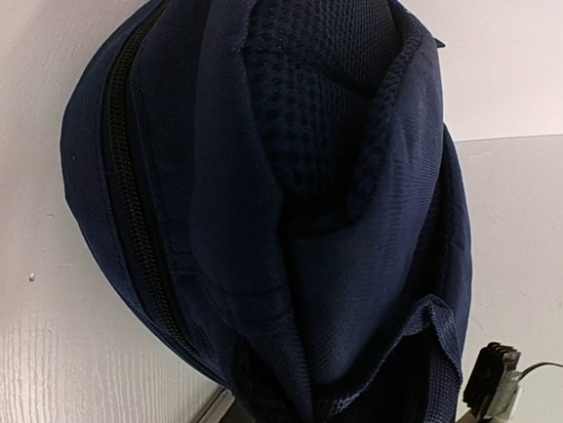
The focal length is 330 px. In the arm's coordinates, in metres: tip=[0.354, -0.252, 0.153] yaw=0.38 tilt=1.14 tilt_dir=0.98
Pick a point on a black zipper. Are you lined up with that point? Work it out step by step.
Black zipper: at (131, 200)
Going straight down, the gripper lands at: (90, 326)
Offset right in the picture ≈ -0.032 m (as if seen from straight overhead; perspective puts the point's pixel right of the landing spot)
Offset up in the picture ≈ 0.060 m
Picture right, in the arm's axes = (cos(yaw), sin(yaw)) = (cos(0.38), sin(0.38)) = (0.929, 0.371)
Picture up, in the arm's axes = (-sin(yaw), cos(yaw)) = (-0.371, 0.929)
Move = offset right · picture right + offset up · picture up = -0.032 · (0.929, 0.371) + 0.060 · (-0.371, 0.929) = (-0.052, 0.044) m
New position = tip + move = (0.354, -0.252) + (-0.052, 0.044) = (0.302, -0.208) m
Length of the move = √((-0.052)² + 0.044²) = 0.068 m
Lined up (within 0.02 m)? 0.068 ≥ 0.02, so no
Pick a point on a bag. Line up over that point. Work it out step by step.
Bag: at (265, 192)
Going straight down, the gripper lands at: (90, 326)
Offset right in the picture ≈ -0.033 m (as if seen from straight overhead; perspective puts the point's pixel right of the landing spot)
Offset up in the picture ≈ 0.056 m
Picture right, in the arm's axes = (cos(yaw), sin(yaw)) = (cos(0.38), sin(0.38)) = (0.929, 0.371)
Picture up, in the arm's axes = (-sin(yaw), cos(yaw)) = (-0.371, 0.929)
Move = offset right · picture right + offset up · picture up = -0.033 · (0.929, 0.371) + 0.056 · (-0.371, 0.929) = (-0.051, 0.040) m
New position = tip + move = (0.354, -0.252) + (-0.051, 0.040) = (0.303, -0.212) m
Length of the move = √((-0.051)² + 0.040²) = 0.065 m
Lined up already (within 0.02 m)? 0.065 ≥ 0.02, so no
